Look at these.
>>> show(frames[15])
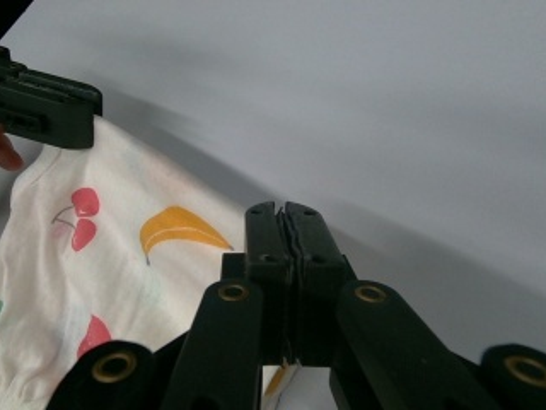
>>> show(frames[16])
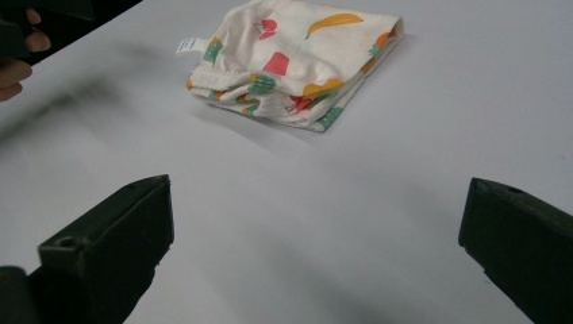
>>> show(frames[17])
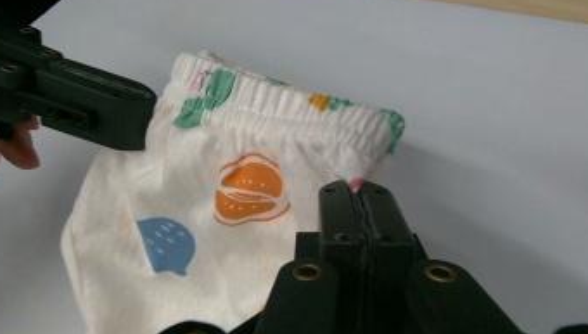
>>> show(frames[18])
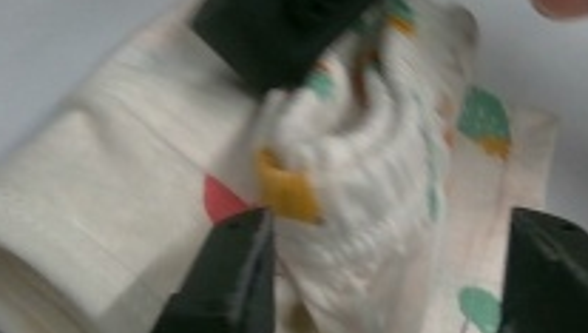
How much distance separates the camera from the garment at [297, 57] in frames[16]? about 0.226 m
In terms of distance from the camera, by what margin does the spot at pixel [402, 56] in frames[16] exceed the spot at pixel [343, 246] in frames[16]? about 0.078 m
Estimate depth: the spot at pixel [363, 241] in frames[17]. about 0.076 m
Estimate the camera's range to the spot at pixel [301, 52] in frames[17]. about 0.256 m
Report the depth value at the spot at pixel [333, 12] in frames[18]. about 0.130 m
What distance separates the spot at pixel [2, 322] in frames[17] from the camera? about 0.212 m
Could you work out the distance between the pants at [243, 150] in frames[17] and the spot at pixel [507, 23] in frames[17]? about 0.173 m
